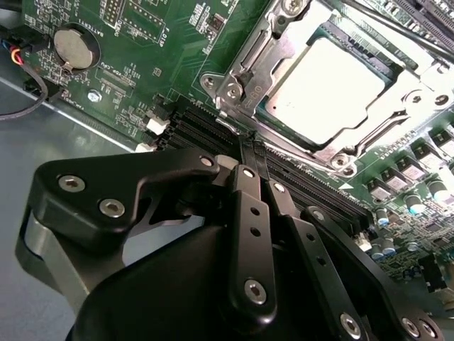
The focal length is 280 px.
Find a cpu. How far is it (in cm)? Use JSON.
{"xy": [332, 79], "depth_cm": 12.4}
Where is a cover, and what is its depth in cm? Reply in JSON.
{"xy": [407, 88], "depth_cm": 12.1}
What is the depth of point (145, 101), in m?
0.159
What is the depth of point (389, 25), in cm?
11.1
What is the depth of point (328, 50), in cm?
11.6
